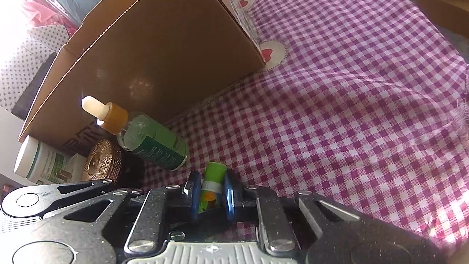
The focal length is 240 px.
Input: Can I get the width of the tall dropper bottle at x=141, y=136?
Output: About 3.0 cm, judging by the image.
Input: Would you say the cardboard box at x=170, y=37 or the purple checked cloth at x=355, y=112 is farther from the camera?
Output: It's the cardboard box.
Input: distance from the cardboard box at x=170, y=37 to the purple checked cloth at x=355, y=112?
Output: My estimate is 13.3 cm.
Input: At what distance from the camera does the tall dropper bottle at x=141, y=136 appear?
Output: Depth: 16.6 cm.
